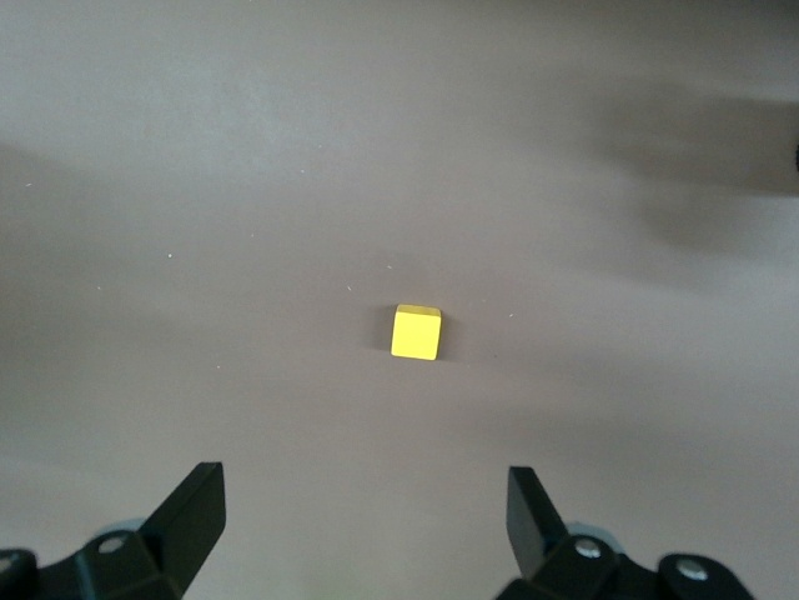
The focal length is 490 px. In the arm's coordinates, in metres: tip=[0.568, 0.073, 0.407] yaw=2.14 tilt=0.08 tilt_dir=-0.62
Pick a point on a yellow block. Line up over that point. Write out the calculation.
Yellow block: at (417, 324)
Going straight down, the gripper lands at: (415, 302)
Gap right in the picture ≈ 0.004 m
Gap up in the picture ≈ -0.017 m
Picture right, in the arm's axes = (cos(yaw), sin(yaw)) = (cos(2.14), sin(2.14)) = (-0.539, 0.842)
Picture up, in the arm's axes = (-sin(yaw), cos(yaw)) = (-0.842, -0.539)
Move = gap right · picture right + gap up · picture up = 0.004 · (-0.539, 0.842) + (-0.017) · (-0.842, -0.539) = (0.012, 0.013) m
New position = tip + move = (0.568, 0.073) + (0.012, 0.013) = (0.580, 0.086) m
Distance to move = √(0.012² + 0.013²) = 0.018 m
Already lined up (within 0.02 m)? 0.018 < 0.02, so yes
